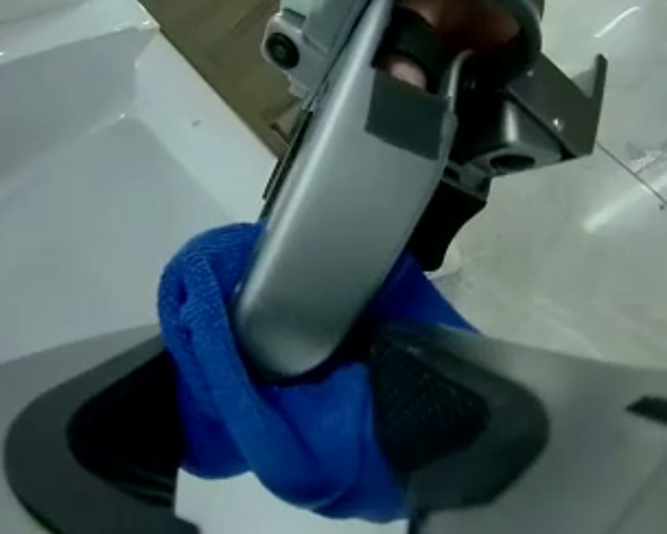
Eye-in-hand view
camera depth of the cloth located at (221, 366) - 59 millimetres
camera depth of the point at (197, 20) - 655 millimetres
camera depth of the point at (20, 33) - 68 millimetres
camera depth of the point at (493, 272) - 400 millimetres
